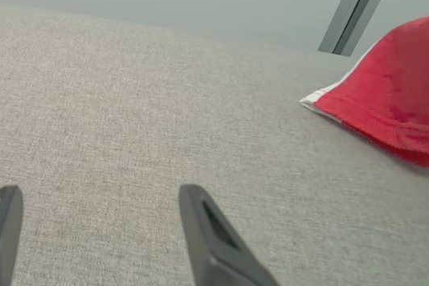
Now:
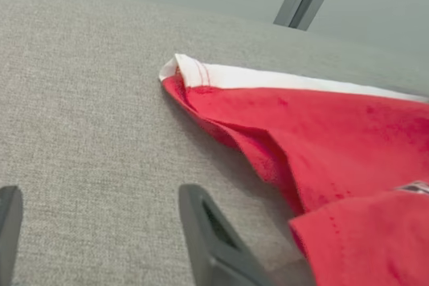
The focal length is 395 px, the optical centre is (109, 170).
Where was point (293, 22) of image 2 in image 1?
[337, 49]
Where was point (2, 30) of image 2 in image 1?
[100, 54]
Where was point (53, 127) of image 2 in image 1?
[146, 115]
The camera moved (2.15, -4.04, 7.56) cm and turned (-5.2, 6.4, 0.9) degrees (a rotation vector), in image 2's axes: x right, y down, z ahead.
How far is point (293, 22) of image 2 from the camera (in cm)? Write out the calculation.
Same point in image 1: (337, 49)
Lens distortion: small
With the camera's turn undone = (337, 49) rotated by (5.2, -6.4, -0.9) degrees = (286, 13)
Parallax in y = 13 − 22 = -9 px, too small to triangulate
Estimated depth ≈ 65.1 cm
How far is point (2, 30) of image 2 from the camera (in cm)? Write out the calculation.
Same point in image 1: (100, 54)
Lens distortion: small
With the camera's turn undone = (100, 54) rotated by (5.2, -6.4, -0.9) degrees = (52, 13)
Parallax in x = 52 − 2 = 50 px
Pixels from centre = 52 − 109 = -57 px
Depth = (focal length × move right − pixels from centre × move ahead) ÷ parallax = (395 × 2.15 − (-57) × 7.56) ÷ 50 = (849.25 − (-430.92)) ÷ 50 = 1280.17 ÷ 50 = 25.6 cm
